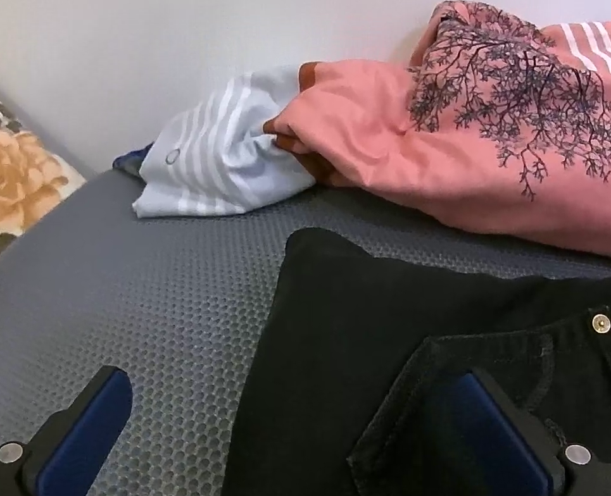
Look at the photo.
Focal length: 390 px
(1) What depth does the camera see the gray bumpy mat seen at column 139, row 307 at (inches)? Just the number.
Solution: 8.7
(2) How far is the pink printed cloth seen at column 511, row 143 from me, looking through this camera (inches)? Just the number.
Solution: 9.0
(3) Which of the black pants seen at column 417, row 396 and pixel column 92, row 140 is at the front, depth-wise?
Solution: black pants seen at column 417, row 396
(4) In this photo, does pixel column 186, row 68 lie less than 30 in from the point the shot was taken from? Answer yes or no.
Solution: Yes
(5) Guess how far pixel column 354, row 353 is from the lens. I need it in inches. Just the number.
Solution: 5.6
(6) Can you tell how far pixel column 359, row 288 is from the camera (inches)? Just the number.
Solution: 6.5
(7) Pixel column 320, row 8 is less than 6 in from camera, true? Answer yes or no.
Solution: No
